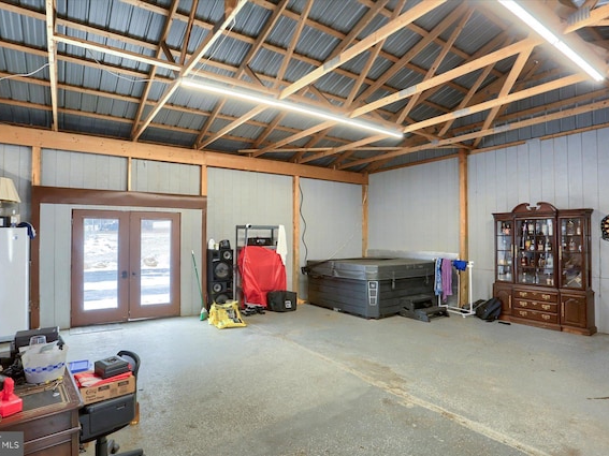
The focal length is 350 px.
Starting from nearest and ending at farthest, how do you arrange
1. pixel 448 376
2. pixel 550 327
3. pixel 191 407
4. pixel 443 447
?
pixel 443 447, pixel 191 407, pixel 448 376, pixel 550 327

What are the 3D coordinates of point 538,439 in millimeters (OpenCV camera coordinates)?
(1887, 1708, 2899)

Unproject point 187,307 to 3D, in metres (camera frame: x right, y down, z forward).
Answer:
(-2.44, 1.65, 7.22)

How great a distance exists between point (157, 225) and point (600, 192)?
8.07 metres

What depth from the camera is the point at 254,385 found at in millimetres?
3863

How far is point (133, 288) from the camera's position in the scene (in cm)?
665

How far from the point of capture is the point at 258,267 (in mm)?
7907

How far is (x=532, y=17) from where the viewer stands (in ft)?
9.98

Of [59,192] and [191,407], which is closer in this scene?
[191,407]

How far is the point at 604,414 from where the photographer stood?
333 cm

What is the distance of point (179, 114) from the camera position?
21.9 feet

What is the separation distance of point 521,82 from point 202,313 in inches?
295

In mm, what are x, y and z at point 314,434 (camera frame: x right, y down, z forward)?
(78, 1730, 2950)

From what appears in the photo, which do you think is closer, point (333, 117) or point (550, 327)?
point (333, 117)

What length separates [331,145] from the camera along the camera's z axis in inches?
344

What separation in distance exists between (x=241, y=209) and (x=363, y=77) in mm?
4187

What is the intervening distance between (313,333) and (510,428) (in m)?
3.38

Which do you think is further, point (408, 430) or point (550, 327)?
point (550, 327)

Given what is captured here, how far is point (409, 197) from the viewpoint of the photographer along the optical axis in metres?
9.13

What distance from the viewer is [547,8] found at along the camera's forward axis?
3.13 m

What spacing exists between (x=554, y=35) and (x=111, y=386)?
4555 mm

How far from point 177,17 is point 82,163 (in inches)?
141

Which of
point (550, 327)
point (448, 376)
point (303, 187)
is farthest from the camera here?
point (303, 187)
